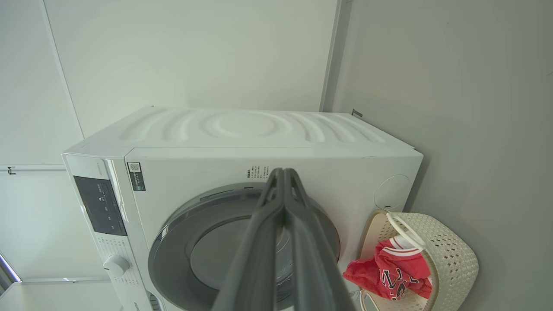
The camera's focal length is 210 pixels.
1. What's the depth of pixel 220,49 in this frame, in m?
From the viewpoint of this photo, pixel 220,49 is 0.685 metres away.
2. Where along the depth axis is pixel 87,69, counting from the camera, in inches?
Along the camera's viewing axis, pixel 87,69 is 25.9 inches out.
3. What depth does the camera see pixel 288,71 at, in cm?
Pixel 288,71 has a depth from the camera of 75.8 centimetres.
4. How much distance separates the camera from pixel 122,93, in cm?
The camera is separated from pixel 122,93 by 70.2 centimetres.
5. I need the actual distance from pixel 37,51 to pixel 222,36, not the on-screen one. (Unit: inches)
As the crow flies, pixel 37,51 to pixel 222,36 is 22.1 inches.
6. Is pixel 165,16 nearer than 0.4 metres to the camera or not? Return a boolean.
false
